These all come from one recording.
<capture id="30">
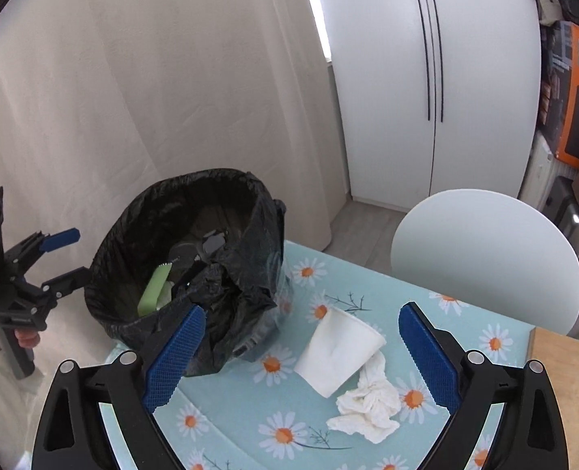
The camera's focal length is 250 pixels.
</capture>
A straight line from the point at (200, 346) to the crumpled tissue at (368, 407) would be 17.8 centimeters long.
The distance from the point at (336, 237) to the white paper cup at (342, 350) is 120.5 centimeters.
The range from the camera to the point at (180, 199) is 34.9 centimeters.
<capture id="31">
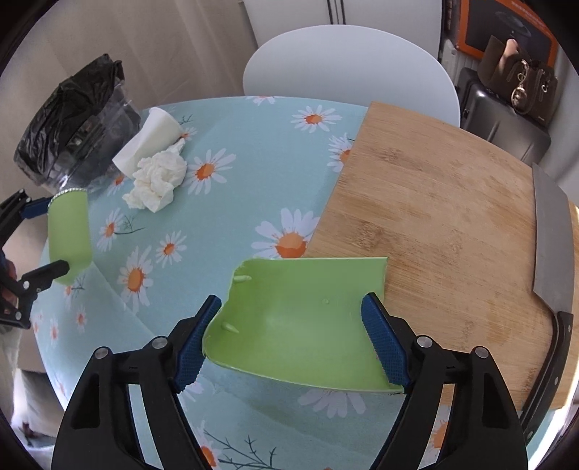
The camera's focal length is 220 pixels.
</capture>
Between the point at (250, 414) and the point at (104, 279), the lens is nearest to the point at (250, 414).
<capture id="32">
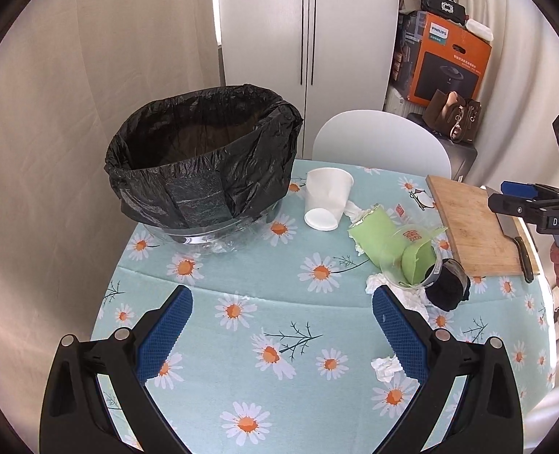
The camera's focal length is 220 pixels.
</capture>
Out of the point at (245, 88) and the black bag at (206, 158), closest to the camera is the black bag at (206, 158).
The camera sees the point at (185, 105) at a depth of 31.5 centimeters.
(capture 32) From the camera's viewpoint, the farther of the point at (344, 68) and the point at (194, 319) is the point at (344, 68).
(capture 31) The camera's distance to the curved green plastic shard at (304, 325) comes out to 11.9 centimeters.
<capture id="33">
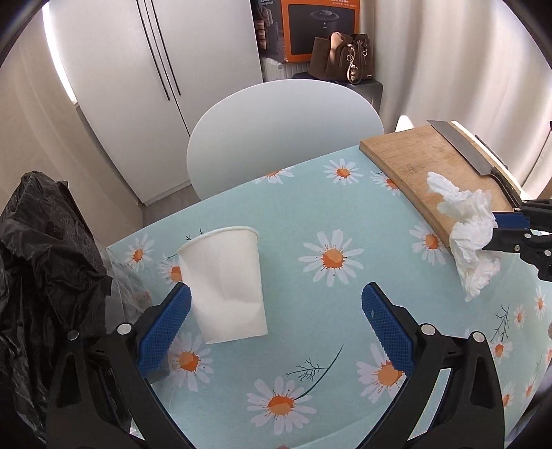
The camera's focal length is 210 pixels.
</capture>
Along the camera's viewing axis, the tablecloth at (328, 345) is 16.8 centimeters out.
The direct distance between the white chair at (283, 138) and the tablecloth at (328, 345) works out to 33.9 centimeters.
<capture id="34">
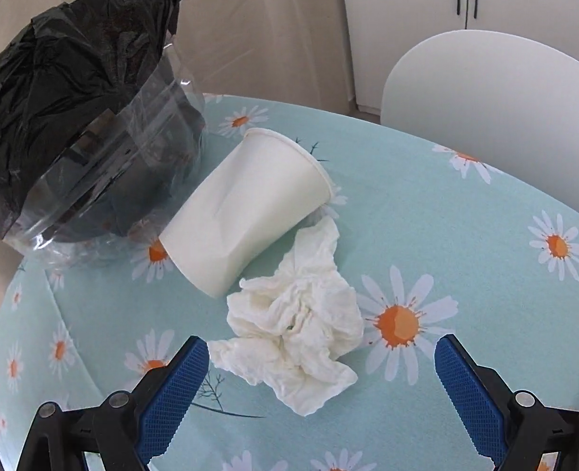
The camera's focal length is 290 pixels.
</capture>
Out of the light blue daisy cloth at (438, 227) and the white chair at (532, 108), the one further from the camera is the white chair.
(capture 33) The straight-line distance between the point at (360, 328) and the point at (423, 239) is 13.4 centimeters.
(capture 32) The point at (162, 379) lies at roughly 21.3 centimeters from the camera.
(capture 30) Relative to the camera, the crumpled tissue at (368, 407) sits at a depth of 20.3 centimeters.
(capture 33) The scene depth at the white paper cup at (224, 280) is 16.2 centimeters.
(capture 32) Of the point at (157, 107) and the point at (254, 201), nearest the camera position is the point at (254, 201).
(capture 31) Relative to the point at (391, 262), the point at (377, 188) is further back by 2.3 centimeters.
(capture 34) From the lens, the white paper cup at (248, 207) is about 14.8 centimeters away.
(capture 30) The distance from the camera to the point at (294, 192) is 104.8 centimeters.
